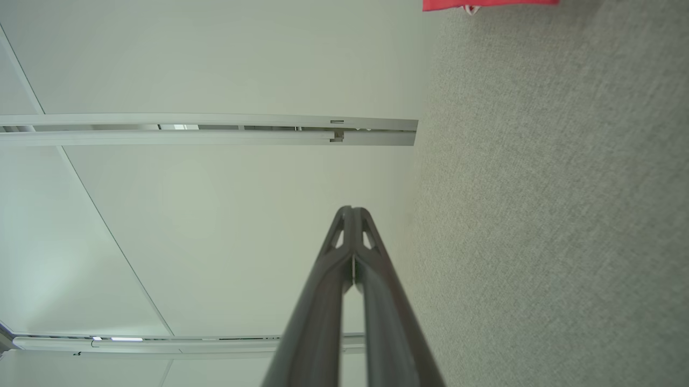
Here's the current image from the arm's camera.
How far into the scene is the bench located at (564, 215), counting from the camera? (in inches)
The bench located at (564, 215) sits about 5.9 inches away.

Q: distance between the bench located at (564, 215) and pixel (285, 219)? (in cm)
Around 50.4 centimetres.

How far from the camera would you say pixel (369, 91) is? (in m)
Pixel (369, 91) sits about 0.474 metres away.

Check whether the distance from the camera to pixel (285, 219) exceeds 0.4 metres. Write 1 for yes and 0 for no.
1

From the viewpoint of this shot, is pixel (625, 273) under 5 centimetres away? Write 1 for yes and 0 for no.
0

